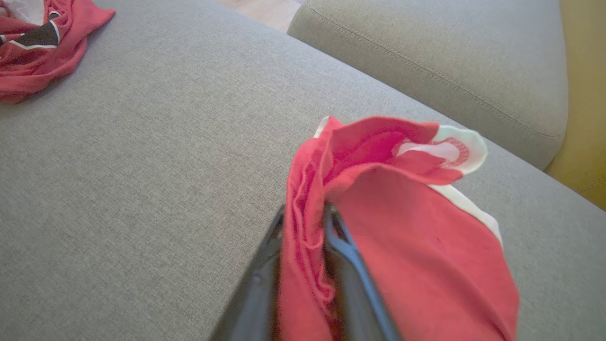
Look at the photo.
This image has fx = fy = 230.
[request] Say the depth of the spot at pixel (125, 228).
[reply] roughly 0.191 m
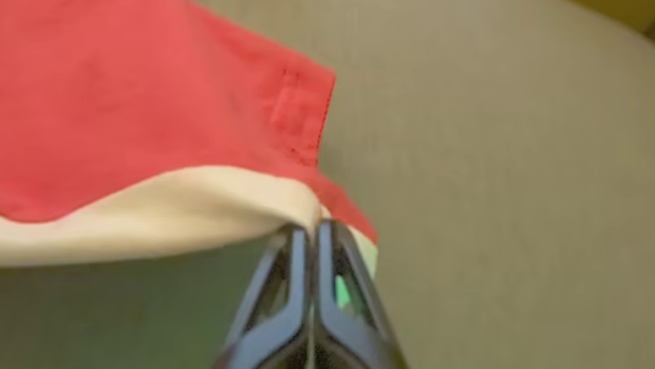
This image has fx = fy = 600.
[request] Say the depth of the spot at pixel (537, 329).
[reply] roughly 0.237 m
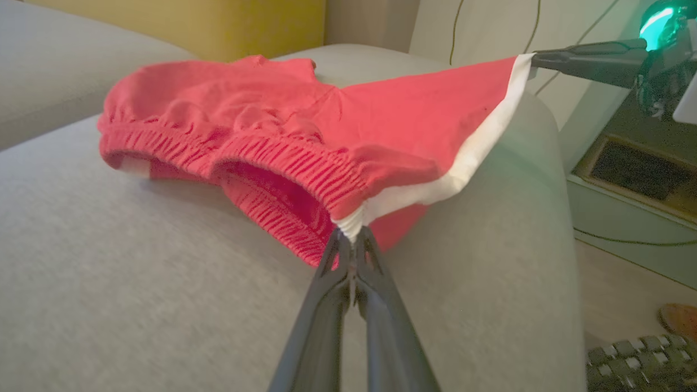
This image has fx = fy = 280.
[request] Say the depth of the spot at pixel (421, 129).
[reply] roughly 0.239 m
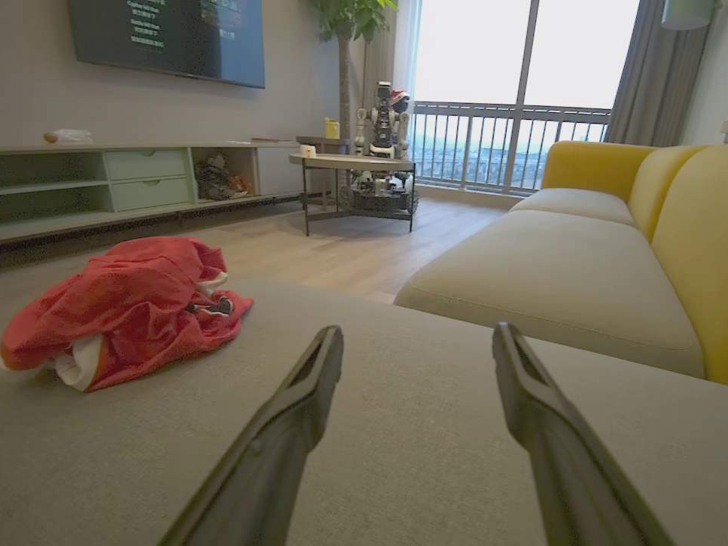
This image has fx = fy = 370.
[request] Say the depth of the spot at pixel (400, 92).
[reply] roughly 3.264 m
